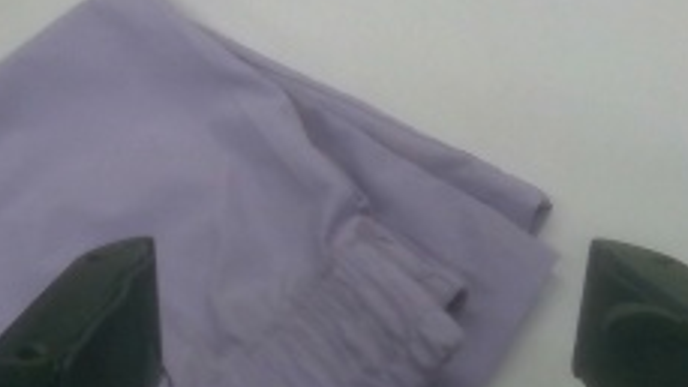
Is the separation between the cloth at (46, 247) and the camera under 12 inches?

Yes

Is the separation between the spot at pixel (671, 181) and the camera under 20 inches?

Yes

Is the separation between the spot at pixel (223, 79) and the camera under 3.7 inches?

No

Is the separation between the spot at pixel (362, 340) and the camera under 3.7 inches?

No

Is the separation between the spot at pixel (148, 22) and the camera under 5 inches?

No

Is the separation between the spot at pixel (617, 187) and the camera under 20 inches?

Yes

